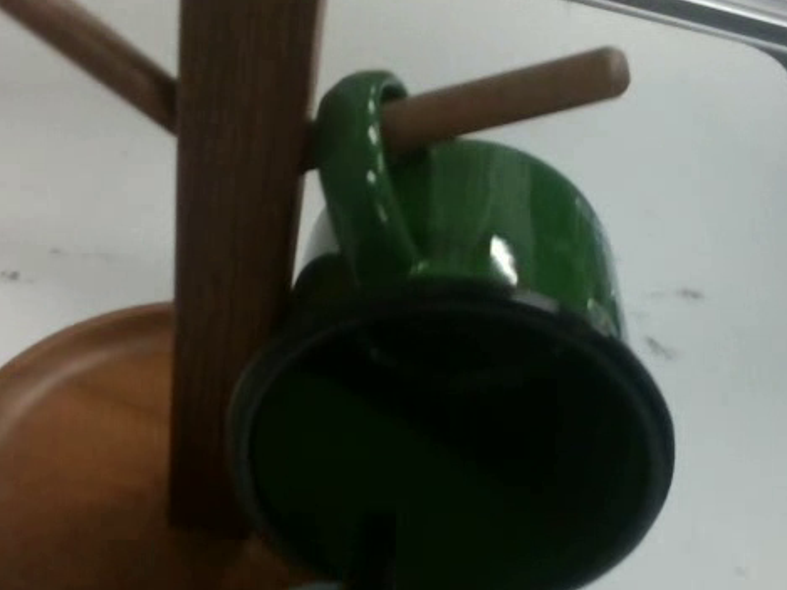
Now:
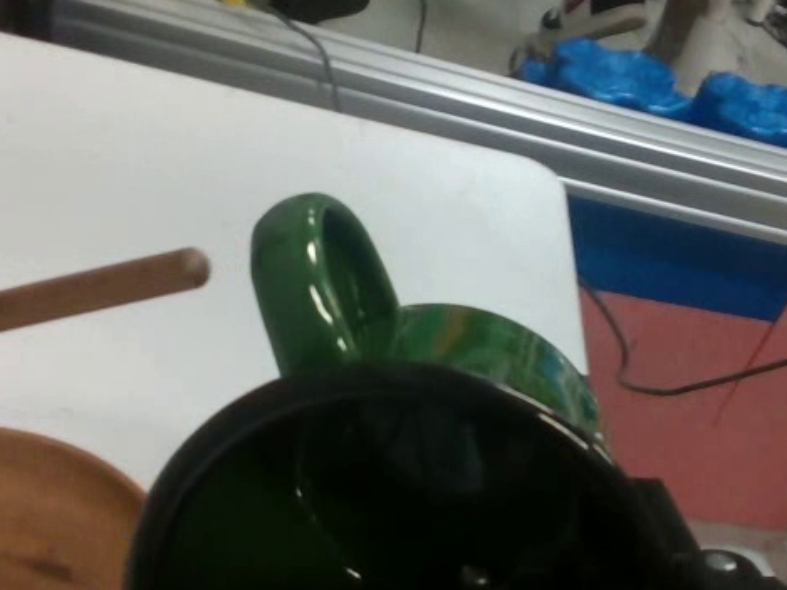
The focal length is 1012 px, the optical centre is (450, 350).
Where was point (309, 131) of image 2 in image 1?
[511, 14]
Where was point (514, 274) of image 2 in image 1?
[748, 167]
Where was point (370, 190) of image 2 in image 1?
hidden
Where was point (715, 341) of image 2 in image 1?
out of view
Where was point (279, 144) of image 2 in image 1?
[482, 27]
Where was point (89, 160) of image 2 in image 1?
hidden
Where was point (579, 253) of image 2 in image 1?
hidden
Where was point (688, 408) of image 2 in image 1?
out of view
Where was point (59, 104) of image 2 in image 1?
out of view
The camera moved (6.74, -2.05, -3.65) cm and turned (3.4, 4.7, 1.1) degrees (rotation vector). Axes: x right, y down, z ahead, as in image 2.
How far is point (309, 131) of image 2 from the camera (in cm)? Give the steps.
In image 1: (511, 14)
Lens distortion: small
With the camera's turn undone = (511, 14) rotated by (-3.4, -4.7, -1.1) degrees = (422, 80)
Parallax in x = 422 - 309 = 113 px
Pixels from centre = 422 - 450 = -28 px
Depth = (focal length · move right - pixels from centre · move ahead) / parallax = (1012 · 6.74 - (-28) · (-3.65)) / 113 = (6820.88 - 102.2) / 113 = 6718.68 / 113 = 59.5 cm
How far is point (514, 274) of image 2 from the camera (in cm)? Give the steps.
In image 1: (748, 167)
Lens distortion: small
With the camera's turn undone = (748, 167) rotated by (-3.4, -4.7, -1.1) degrees = (655, 227)
Parallax in x = 655 - 514 = 141 px
Pixels from centre = 655 - 450 = 205 px
Depth = (focal length · move right - pixels from centre · move ahead) / parallax = (1012 · 6.74 - 205 · (-3.65)) / 141 = (6820.88 - (-748.25)) / 141 = 7569.13 / 141 = 53.7 cm
